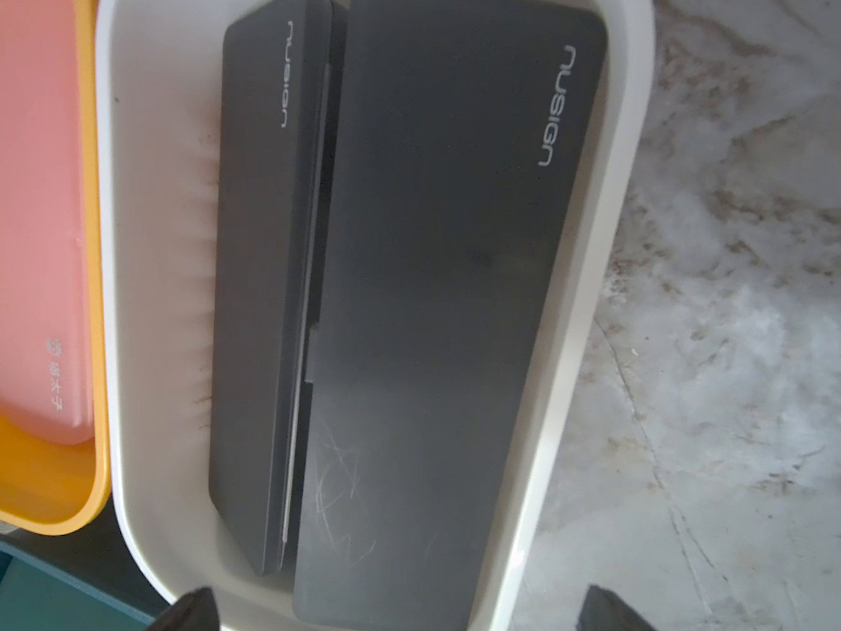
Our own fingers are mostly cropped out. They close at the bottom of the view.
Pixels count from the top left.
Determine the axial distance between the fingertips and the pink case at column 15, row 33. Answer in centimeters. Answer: 16.7 cm
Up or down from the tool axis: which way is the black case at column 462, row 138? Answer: up
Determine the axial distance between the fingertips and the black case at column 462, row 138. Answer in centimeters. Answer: 6.9 cm
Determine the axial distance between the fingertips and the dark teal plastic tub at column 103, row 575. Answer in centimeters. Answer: 7.6 cm
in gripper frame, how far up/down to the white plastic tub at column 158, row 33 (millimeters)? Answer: 119 mm up
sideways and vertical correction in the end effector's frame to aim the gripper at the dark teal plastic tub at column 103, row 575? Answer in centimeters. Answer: 14.2 cm to the left, 8.2 cm down
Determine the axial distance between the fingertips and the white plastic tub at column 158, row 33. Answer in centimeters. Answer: 11.2 cm
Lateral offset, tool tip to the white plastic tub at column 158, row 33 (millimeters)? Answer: 83 mm to the left
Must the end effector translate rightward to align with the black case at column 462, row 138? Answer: yep
